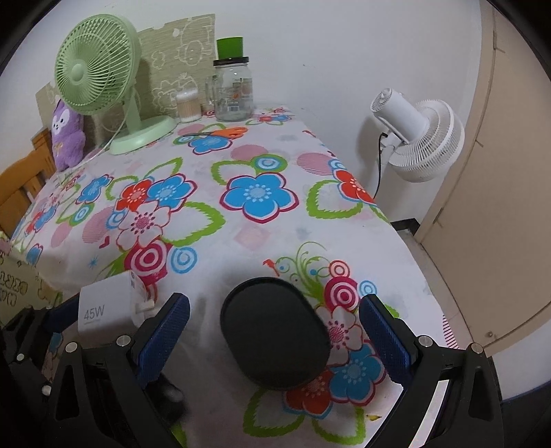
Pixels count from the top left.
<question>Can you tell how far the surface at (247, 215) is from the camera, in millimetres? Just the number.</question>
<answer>203</answer>
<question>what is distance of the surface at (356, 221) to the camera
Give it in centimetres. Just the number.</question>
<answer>19.8</answer>
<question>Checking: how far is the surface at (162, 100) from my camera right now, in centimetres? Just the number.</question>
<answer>41.6</answer>
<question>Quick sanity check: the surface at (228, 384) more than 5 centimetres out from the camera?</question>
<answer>yes</answer>
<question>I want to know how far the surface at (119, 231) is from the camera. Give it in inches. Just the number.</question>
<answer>7.5</answer>
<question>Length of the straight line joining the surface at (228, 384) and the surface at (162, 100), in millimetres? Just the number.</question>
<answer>608</answer>
